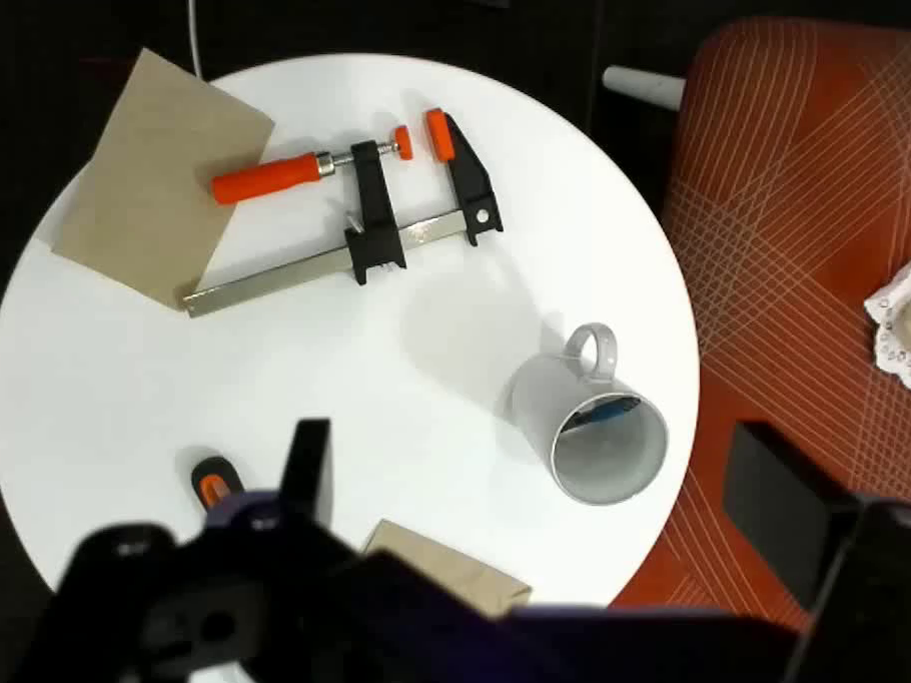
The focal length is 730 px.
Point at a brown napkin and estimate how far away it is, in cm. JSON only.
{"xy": [145, 221], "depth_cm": 55.6}
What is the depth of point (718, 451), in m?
1.035
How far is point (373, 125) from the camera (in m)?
0.563
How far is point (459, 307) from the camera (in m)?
0.613
